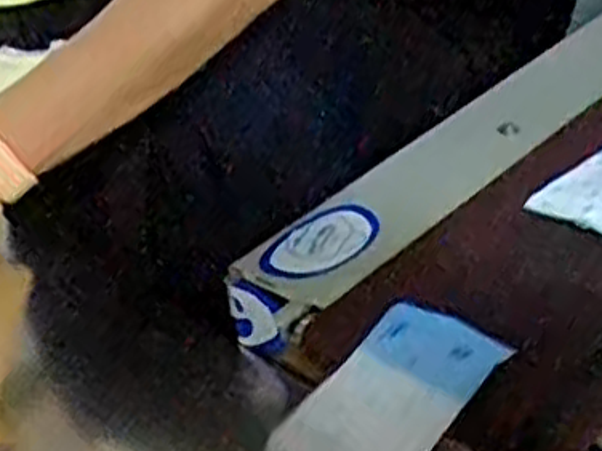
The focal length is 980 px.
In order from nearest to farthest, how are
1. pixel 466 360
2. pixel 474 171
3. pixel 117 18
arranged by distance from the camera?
pixel 466 360 < pixel 117 18 < pixel 474 171

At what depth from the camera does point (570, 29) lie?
4.900ft

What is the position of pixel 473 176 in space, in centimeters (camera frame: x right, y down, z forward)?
(15.5, -4.4, 88.0)

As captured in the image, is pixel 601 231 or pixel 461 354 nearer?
pixel 461 354

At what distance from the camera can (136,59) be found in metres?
0.666

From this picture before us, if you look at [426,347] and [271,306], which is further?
[271,306]

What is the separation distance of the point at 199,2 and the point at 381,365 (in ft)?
0.864

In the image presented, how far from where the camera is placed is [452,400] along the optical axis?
0.556 m

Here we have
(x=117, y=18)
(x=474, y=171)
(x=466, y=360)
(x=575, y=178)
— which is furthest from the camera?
(x=474, y=171)

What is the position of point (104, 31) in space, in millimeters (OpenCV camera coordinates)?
(-128, -127, 650)

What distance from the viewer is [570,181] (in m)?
0.725

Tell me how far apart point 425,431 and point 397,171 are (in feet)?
1.286

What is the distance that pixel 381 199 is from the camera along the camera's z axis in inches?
36.29

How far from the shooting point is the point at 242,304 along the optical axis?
736 millimetres

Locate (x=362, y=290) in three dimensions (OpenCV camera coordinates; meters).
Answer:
(0.042, 0.044, 0.671)

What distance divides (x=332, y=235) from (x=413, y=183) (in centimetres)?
19.6

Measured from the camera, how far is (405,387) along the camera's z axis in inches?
22.57

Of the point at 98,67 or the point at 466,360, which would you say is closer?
the point at 466,360

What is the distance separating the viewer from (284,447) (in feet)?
1.850

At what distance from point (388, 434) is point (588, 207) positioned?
10.18 inches

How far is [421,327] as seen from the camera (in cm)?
61.2

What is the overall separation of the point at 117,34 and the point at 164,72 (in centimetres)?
4.1

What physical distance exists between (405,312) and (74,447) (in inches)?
18.00
